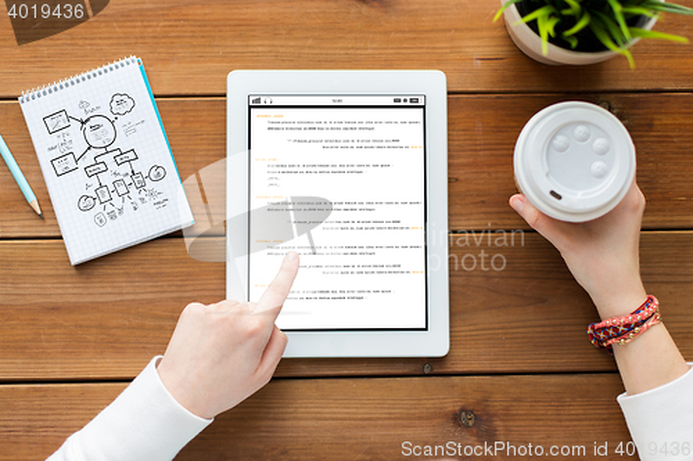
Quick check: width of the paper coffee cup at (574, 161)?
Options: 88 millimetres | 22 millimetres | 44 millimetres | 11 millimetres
88 millimetres
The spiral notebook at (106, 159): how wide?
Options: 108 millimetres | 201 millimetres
108 millimetres
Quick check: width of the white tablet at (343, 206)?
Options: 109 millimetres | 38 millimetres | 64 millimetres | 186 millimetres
186 millimetres
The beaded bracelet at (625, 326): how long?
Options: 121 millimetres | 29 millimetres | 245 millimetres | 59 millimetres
59 millimetres
